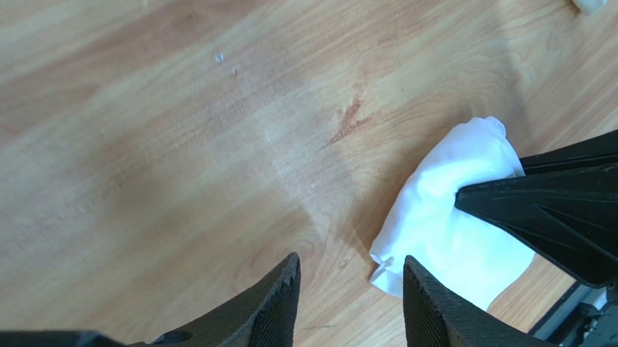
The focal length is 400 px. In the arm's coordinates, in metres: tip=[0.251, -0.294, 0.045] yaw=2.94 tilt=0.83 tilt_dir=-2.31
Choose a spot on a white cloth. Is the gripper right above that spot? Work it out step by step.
White cloth: pixel (467, 251)
Going straight down, the gripper lands at: (311, 240)
Offset right in the picture ~ 0.085 m
Offset up in the picture ~ -0.013 m
Picture right, in the arm's axes = (cos(yaw), sin(yaw)) = (cos(2.94), sin(2.94)) = (-0.980, 0.200)
Picture up, in the arm's axes = (-sin(yaw), cos(yaw)) = (-0.200, -0.980)
Move = offset right * picture right + offset up * picture up = 0.085 * (-0.980, 0.200) + (-0.013) * (-0.200, -0.980) = (-0.081, 0.030) m
New position = tip + move = (0.251, -0.294) + (-0.081, 0.030) = (0.170, -0.264) m
Distance to move = sqrt((-0.081)**2 + 0.030**2) = 0.086 m
Lined up (within 0.02 m)? 0.086 >= 0.02, so no
